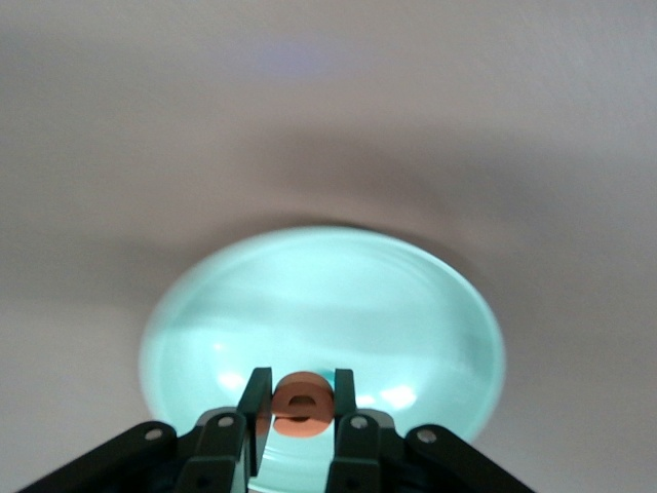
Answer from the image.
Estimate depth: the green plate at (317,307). 22.4 cm
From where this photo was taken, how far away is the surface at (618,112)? 18.9 cm
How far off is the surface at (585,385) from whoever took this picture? 26.4 cm
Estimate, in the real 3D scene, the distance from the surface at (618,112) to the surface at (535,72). 4.8 cm
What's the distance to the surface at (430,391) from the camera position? 24.9 cm
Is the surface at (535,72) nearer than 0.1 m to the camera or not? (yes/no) No
